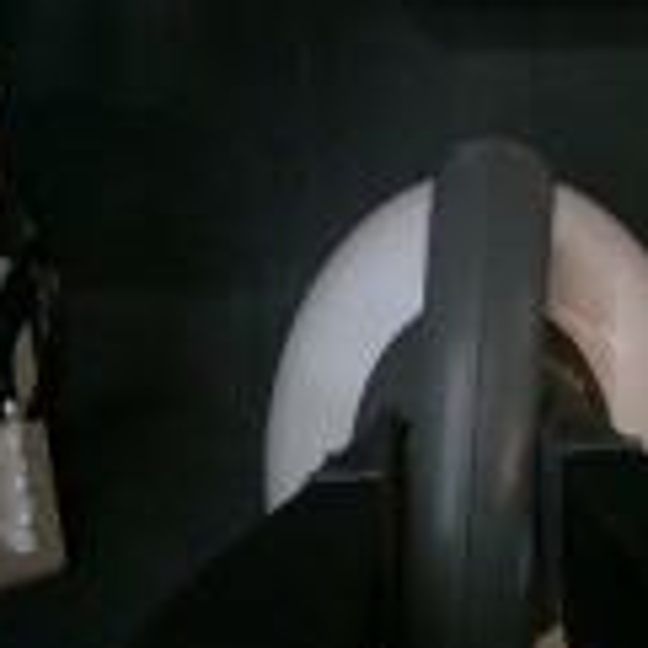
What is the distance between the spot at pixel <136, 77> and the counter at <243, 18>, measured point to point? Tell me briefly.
Looks like 3.7 cm.
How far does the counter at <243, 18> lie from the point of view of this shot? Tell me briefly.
It's roughly 27.0 cm from the lens.
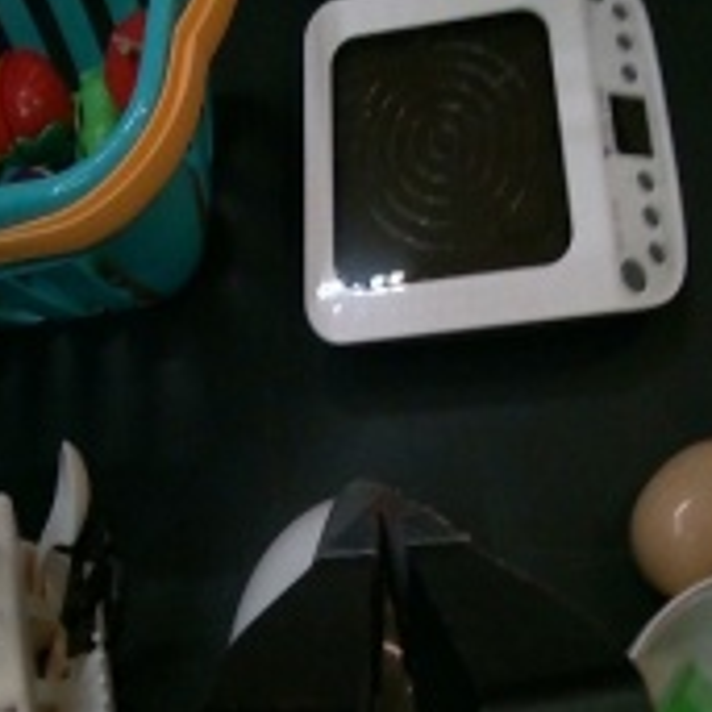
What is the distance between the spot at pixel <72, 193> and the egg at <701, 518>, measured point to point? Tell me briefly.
Looks like 25.6 cm.
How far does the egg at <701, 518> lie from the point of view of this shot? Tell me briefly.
It's roughly 25.7 cm from the lens.
